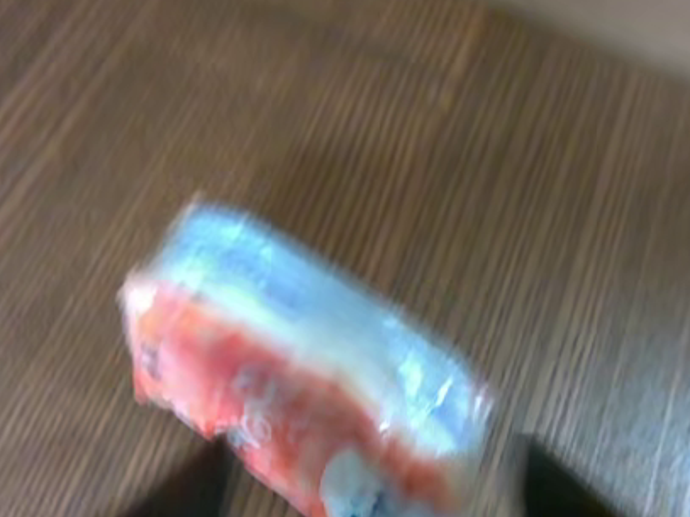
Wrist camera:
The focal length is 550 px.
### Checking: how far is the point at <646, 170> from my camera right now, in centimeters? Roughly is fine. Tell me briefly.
The range from the camera to the point at <646, 170> is 17 cm.

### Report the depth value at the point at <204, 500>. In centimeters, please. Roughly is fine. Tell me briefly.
Seen from the camera, the point at <204, 500> lies at a depth of 8 cm.

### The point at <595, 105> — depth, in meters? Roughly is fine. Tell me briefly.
The distance between the lens and the point at <595, 105> is 0.18 m.

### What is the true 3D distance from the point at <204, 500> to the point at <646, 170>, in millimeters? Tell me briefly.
The point at <204, 500> and the point at <646, 170> sit about 164 mm from each other.

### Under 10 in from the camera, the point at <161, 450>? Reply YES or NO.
YES

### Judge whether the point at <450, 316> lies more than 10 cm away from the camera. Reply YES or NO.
YES

